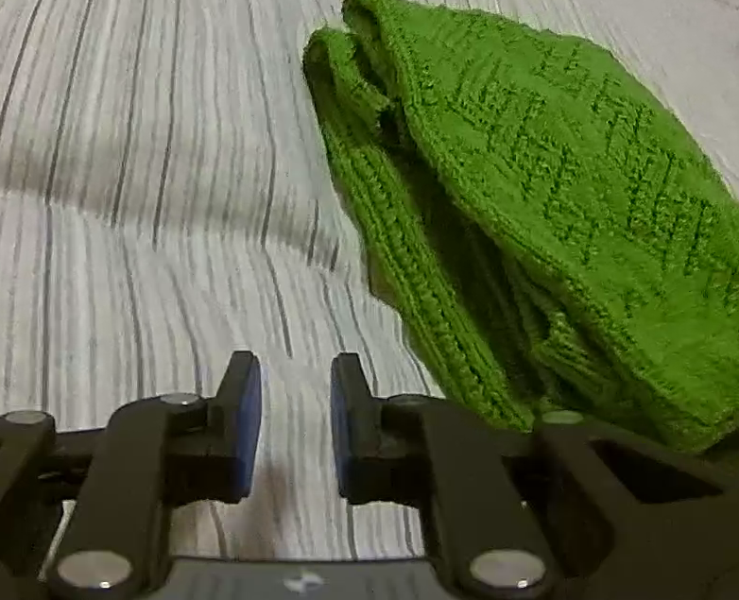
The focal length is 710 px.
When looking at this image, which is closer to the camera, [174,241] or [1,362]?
[1,362]

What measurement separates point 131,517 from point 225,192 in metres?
0.210

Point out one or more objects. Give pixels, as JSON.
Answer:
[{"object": "folded green knit sweater", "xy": [558, 197]}]

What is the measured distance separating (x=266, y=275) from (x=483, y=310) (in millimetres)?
86

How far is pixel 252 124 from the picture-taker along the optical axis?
0.952ft

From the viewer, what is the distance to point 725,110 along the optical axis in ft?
2.292

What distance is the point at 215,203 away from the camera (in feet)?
0.879

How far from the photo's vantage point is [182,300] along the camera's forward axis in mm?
215

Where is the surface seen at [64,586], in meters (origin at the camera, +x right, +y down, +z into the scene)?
(-0.028, 0.028, 0.059)

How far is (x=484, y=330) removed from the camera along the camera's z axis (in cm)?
27.0

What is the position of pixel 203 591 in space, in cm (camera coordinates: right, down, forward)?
(-1.5, 2.8, 6.1)

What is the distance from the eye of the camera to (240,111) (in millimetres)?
292

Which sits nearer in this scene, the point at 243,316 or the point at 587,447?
the point at 587,447

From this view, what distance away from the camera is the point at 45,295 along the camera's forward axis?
0.605ft

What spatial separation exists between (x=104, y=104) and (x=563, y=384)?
0.680 feet

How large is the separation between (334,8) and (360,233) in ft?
0.716

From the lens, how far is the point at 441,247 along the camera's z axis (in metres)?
0.289

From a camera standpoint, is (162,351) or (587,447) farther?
(162,351)
